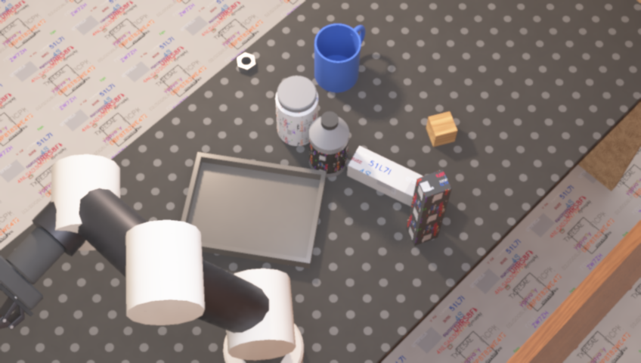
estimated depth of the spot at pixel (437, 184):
1.66 m
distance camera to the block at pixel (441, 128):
1.89 m
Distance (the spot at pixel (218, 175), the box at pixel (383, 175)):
0.30 m
